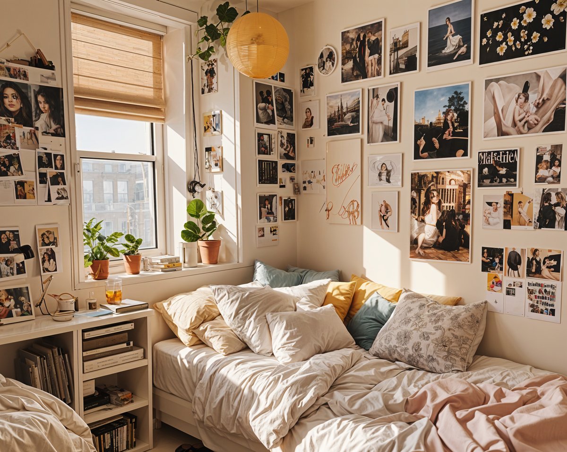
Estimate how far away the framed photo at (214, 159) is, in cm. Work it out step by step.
Edges: (213, 146), (213, 172)
True size ≈ 18.7 cm
Apparent size = 172 - 146 = 26 px
Focal length ≈ 510 px
Depth = focal length · true size / apparent size = 510 · 18.7 / 26 = 366.8 cm
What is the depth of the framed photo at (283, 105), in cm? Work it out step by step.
Edges: (283, 87), (284, 128)
True size ≈ 29.7 cm
Apparent size = √((284 - 283)² + (128 - 87)²) = 41 px
Depth = focal length · true size / apparent size = 510 · 29.7 / 41 = 369.4 cm
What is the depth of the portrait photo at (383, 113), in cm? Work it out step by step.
Edges: (384, 85), (383, 142)
True size ≈ 36.1 cm
Apparent size = √((384 - 383)² + (142 - 85)²) = 57 px
Depth = focal length · true size / apparent size = 510 · 36.1 / 57 = 323.0 cm
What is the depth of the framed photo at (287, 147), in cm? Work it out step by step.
Edges: (286, 131), (286, 160)
True size ≈ 20.6 cm
Apparent size = 160 - 131 = 29 px
Depth = focal length · true size / apparent size = 510 · 20.6 / 29 = 362.3 cm
